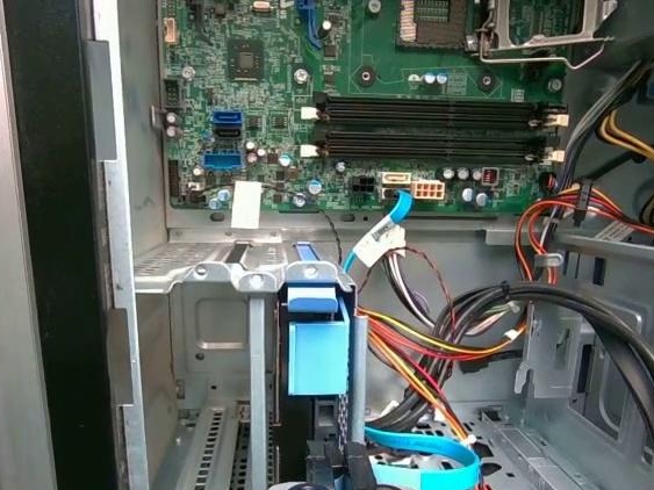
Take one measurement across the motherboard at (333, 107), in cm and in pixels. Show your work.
Physical size ≈ 23.6 cm
Endpoints: (163, 107), (562, 107)
Size in the image = 562 − 163 = 399 px
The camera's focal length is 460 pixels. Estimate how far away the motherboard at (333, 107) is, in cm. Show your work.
Depth = focal length × physical size ÷ size in the image = 460 × 23.6 ÷ 399 = 27.2 cm
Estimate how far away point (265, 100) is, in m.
0.270
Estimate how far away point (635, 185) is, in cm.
30.8
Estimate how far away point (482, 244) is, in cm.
31.1
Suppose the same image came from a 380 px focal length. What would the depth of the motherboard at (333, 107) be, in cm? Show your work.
Depth = focal length × physical size ÷ size in the image = 380 × 23.6 ÷ 399 = 22.5 cm
